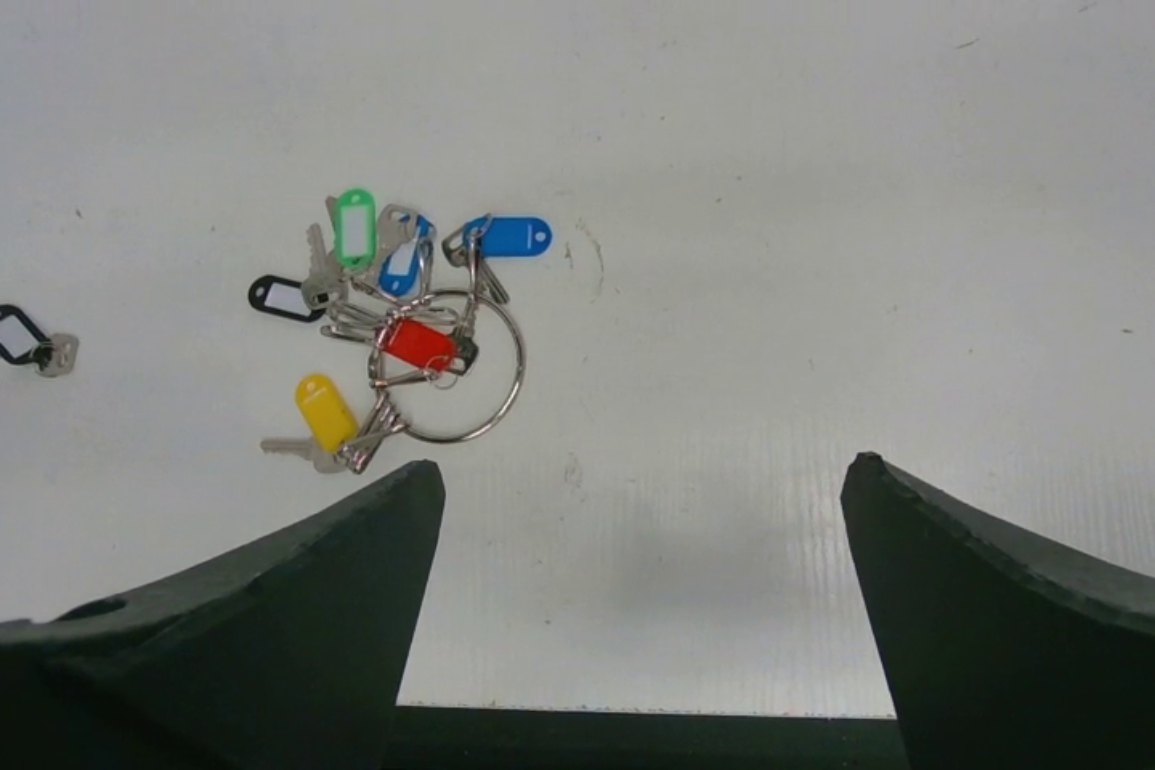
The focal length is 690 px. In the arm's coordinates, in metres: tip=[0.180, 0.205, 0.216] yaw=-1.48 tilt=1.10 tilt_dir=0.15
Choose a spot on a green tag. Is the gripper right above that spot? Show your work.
Green tag: at (353, 239)
Going straight down, the gripper lands at: (694, 514)
Error right in the image ≈ -0.188 m
Error up in the image ≈ 0.154 m
Image right, in the arm's axes = (cos(yaw), sin(yaw)) = (cos(-1.48), sin(-1.48)) = (0.091, -0.996)
Image up, in the arm's axes = (-sin(yaw), cos(yaw)) = (0.996, 0.091)
Move = error right × image right + error up × image up = -0.188 × (0.091, -0.996) + 0.154 × (0.996, 0.091) = (0.136, 0.201) m
Target = tip + move = (0.180, 0.205) + (0.136, 0.201) = (0.316, 0.406) m
Distance to move = √(0.136² + 0.201²) = 0.243 m
Lined up (within 0.02 m)? 0.243 ≥ 0.02, so no
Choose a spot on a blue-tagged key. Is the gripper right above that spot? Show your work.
Blue-tagged key: at (518, 233)
Going straight down, the gripper lands at: (694, 514)
Error right in the image ≈ -0.092 m
Error up in the image ≈ 0.151 m
Image right, in the arm's axes = (cos(yaw), sin(yaw)) = (cos(-1.48), sin(-1.48)) = (0.091, -0.996)
Image up, in the arm's axes = (-sin(yaw), cos(yaw)) = (0.996, 0.091)
Move = error right × image right + error up × image up = -0.092 × (0.091, -0.996) + 0.151 × (0.996, 0.091) = (0.142, 0.105) m
Target = tip + move = (0.180, 0.205) + (0.142, 0.105) = (0.322, 0.310) m
Distance to move = √(0.142² + 0.105²) = 0.177 m
Lined up (within 0.02 m)? 0.177 ≥ 0.02, so no
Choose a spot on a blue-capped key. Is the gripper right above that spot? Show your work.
Blue-capped key: at (401, 271)
Going straight down, the gripper lands at: (694, 514)
Error right in the image ≈ -0.158 m
Error up in the image ≈ 0.133 m
Image right, in the arm's axes = (cos(yaw), sin(yaw)) = (cos(-1.48), sin(-1.48)) = (0.091, -0.996)
Image up, in the arm's axes = (-sin(yaw), cos(yaw)) = (0.996, 0.091)
Move = error right × image right + error up × image up = -0.158 × (0.091, -0.996) + 0.133 × (0.996, 0.091) = (0.118, 0.169) m
Target = tip + move = (0.180, 0.205) + (0.118, 0.169) = (0.298, 0.374) m
Distance to move = √(0.118² + 0.169²) = 0.206 m
Lined up (within 0.02 m)? 0.206 ≥ 0.02, so no
